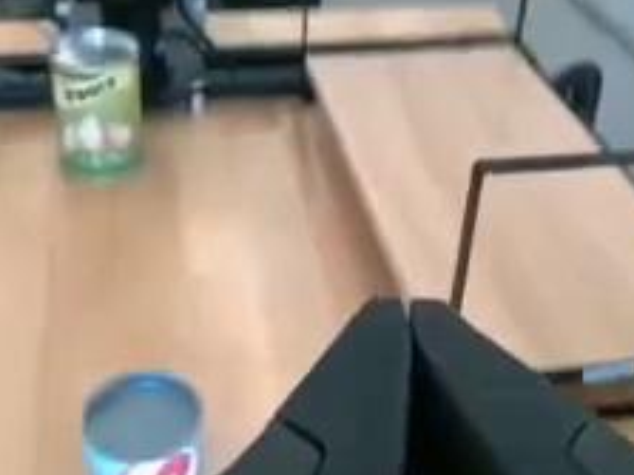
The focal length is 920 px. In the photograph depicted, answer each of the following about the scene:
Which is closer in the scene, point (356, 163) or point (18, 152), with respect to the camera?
point (356, 163)

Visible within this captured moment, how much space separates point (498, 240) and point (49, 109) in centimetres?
43.3

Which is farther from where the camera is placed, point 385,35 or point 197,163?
point 385,35

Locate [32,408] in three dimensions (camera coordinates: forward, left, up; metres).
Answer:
(0.530, 0.163, -0.097)

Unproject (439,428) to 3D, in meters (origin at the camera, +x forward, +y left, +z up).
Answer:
(0.087, -0.011, -0.018)

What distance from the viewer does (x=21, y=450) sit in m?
0.505

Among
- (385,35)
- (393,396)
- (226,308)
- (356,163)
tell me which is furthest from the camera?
(385,35)

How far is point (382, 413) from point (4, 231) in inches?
24.88

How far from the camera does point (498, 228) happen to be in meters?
0.614

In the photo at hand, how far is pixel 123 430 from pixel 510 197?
0.315m

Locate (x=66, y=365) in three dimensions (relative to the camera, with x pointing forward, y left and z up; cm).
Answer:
(55.8, 15.2, -7.7)

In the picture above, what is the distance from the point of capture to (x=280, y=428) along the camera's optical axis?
7.4 cm

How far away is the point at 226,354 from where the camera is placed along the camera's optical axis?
0.573 metres

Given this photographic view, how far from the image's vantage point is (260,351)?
0.577 meters

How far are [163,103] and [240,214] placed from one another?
18.3 cm

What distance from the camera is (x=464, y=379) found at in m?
0.085

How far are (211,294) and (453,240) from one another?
6.47 inches

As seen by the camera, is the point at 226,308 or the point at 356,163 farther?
the point at 356,163

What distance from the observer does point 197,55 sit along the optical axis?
846mm

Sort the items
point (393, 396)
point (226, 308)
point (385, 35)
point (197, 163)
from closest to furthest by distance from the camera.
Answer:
point (393, 396) → point (226, 308) → point (197, 163) → point (385, 35)

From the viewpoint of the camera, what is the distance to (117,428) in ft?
1.600

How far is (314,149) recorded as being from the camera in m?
0.779

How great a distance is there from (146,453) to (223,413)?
7.1 centimetres
